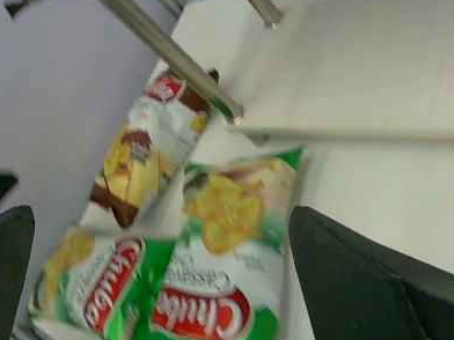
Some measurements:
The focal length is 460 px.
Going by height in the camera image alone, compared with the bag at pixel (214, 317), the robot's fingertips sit higher.
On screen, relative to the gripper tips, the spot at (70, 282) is lower.
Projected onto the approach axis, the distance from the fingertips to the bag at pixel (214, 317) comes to 9.0 centimeters.
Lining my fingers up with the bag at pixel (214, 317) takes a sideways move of 5.3 centimeters to the right.
